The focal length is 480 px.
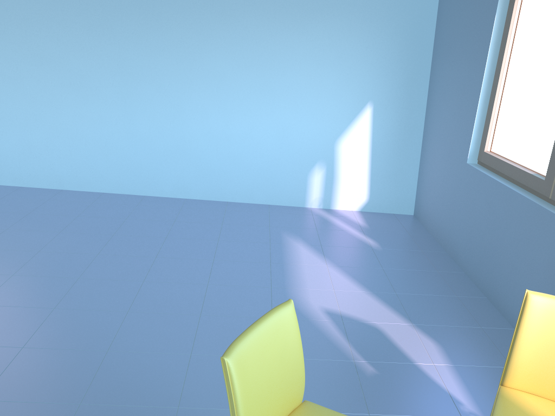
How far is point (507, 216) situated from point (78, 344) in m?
2.43

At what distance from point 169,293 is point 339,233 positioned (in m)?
1.61

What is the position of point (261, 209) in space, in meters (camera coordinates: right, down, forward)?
(-0.14, 0.02, 4.35)

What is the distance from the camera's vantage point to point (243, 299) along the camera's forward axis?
2.79 m

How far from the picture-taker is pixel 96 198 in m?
4.34

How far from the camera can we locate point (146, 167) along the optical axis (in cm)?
442

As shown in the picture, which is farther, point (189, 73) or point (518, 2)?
point (189, 73)

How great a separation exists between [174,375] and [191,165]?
101 inches

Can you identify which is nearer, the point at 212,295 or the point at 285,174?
the point at 212,295

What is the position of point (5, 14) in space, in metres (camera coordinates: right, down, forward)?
(-2.29, -1.63, 4.05)

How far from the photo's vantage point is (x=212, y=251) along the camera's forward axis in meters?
3.41

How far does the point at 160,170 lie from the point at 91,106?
0.81 meters

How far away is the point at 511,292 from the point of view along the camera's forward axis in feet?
8.96

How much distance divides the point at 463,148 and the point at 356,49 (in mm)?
1366

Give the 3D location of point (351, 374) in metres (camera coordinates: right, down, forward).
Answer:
(0.34, 0.76, 2.20)

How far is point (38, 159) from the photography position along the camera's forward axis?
443 cm

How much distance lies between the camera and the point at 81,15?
4.07 metres

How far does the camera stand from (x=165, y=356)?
224 centimetres

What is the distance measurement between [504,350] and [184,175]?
3.01m

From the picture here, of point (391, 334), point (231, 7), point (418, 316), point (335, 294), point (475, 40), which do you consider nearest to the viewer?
point (391, 334)

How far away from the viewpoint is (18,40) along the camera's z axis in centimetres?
411

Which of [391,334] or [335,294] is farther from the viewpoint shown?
[335,294]

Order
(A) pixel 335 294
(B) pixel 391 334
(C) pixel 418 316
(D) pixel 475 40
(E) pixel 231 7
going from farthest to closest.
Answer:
(E) pixel 231 7 > (D) pixel 475 40 > (A) pixel 335 294 > (C) pixel 418 316 > (B) pixel 391 334
